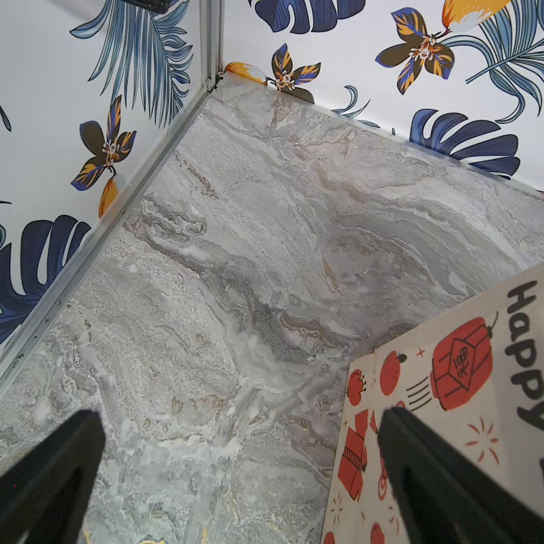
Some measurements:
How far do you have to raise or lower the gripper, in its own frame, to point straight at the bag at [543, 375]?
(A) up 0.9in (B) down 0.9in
B
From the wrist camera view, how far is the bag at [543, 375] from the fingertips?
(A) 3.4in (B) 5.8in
B
